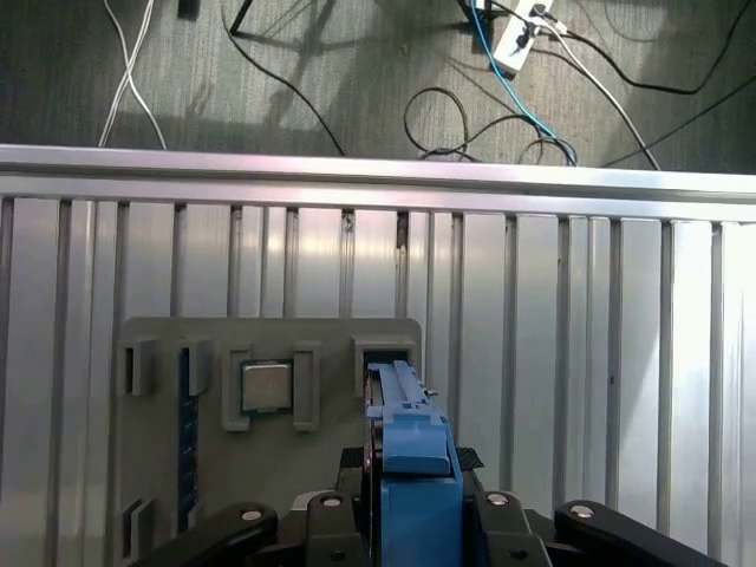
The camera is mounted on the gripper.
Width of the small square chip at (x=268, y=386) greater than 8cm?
No.
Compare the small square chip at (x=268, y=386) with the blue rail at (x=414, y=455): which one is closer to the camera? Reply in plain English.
Weighing the small square chip at (x=268, y=386) against the blue rail at (x=414, y=455) for camera distance, the nearer is the blue rail.
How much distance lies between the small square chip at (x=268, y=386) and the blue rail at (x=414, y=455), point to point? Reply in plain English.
From the small square chip at (x=268, y=386) to the blue rail at (x=414, y=455) it is 20.8cm.
